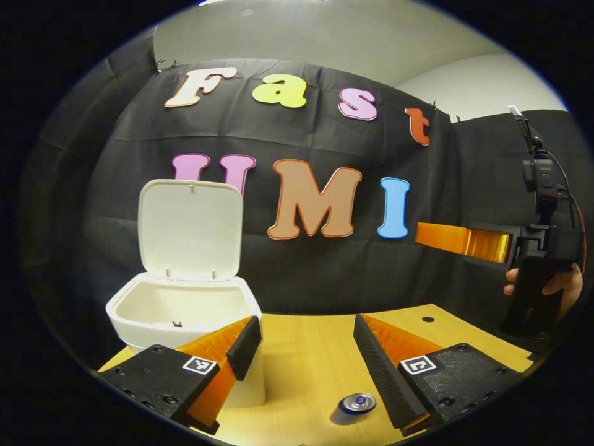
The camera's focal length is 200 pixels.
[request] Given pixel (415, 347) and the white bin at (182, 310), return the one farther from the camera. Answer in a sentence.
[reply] It's the white bin at (182, 310).
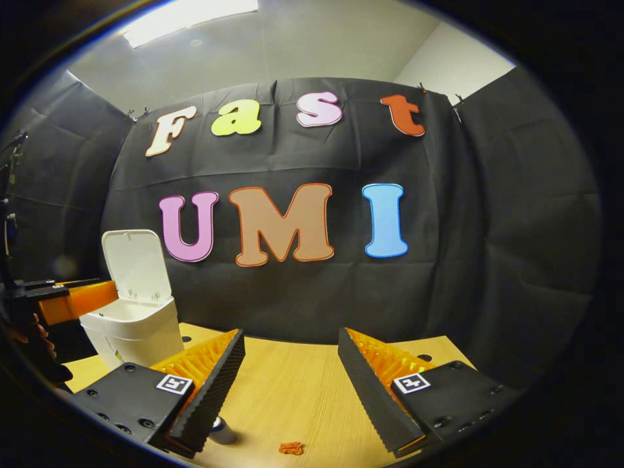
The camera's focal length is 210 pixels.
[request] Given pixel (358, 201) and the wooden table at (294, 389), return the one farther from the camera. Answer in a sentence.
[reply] It's pixel (358, 201).
